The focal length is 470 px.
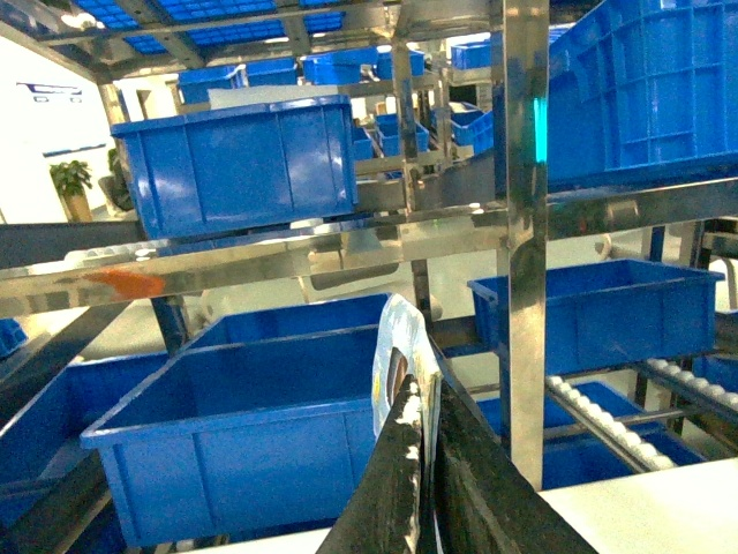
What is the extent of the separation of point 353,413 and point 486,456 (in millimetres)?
527

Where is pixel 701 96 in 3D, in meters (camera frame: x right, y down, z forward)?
(0.292, -0.174, 0.421)

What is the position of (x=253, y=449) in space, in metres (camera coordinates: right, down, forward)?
(-0.161, 0.205, 0.581)

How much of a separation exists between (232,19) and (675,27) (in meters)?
0.70

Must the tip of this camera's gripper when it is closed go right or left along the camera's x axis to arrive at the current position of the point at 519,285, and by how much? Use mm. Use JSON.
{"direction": "right", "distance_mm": 125}

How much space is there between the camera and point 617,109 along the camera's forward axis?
1.492ft

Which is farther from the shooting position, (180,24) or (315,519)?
(180,24)

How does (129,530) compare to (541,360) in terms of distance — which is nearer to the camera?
(541,360)

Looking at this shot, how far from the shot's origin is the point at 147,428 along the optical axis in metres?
0.56

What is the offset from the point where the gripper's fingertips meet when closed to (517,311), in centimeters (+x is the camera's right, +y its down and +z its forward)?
(12.5, 0.1, 35.9)

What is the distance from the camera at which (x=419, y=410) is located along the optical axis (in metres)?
0.08

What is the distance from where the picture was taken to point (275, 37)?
971mm

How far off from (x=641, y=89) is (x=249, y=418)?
0.55 m

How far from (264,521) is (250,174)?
487 mm

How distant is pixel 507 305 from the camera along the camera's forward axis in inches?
18.10

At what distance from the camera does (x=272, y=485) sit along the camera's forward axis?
1.951ft

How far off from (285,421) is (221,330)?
2.039 feet

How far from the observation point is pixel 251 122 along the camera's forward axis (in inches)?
26.70

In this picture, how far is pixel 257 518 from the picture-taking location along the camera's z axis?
1.975ft

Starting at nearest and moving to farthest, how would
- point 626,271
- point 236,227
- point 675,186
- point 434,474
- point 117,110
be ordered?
point 434,474, point 675,186, point 236,227, point 117,110, point 626,271

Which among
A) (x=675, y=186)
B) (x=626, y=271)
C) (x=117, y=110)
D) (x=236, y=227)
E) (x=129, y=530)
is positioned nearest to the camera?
(x=675, y=186)

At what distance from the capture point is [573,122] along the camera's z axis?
52.3 cm

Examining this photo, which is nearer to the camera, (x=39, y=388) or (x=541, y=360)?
(x=541, y=360)

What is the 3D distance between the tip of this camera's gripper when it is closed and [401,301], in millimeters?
38

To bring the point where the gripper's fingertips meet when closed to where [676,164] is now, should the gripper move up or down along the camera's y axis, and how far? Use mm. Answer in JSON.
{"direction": "up", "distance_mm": 135}

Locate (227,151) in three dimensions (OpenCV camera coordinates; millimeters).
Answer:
(-227, -200, 685)

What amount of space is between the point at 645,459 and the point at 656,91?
0.49m
